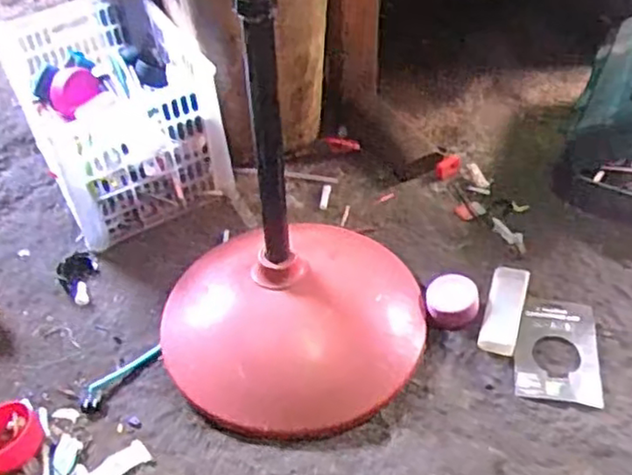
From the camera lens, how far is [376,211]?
122.9cm

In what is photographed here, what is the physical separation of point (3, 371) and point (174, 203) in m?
0.404

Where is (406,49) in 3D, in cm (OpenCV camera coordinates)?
(19.5, -40.5, 149.4)

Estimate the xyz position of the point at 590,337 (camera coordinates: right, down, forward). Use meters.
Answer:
(0.407, 0.149, 1.033)

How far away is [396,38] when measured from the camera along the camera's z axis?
1.480 meters

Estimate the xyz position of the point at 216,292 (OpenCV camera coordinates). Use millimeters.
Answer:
(-152, 83, 1038)

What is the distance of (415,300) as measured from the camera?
3.479 feet

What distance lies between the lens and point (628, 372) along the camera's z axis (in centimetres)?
99.6

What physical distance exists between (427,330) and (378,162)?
0.391 metres

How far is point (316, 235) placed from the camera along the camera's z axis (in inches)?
43.24

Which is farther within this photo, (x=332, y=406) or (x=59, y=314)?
(x=59, y=314)

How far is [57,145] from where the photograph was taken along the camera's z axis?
1.039m

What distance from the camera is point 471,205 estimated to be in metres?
1.213

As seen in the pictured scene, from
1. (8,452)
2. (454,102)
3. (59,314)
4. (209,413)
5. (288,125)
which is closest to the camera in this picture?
(8,452)

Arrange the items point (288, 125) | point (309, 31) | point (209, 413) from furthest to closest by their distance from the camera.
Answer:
point (288, 125) → point (309, 31) → point (209, 413)

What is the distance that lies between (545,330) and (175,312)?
0.559 metres

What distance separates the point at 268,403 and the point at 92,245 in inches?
17.52

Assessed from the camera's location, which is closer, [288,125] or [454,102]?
[288,125]

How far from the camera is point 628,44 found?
3.985ft

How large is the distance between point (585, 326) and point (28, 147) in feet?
3.399

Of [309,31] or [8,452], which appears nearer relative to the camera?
[8,452]

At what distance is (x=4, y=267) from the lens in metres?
1.105

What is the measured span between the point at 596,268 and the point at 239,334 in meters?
0.584
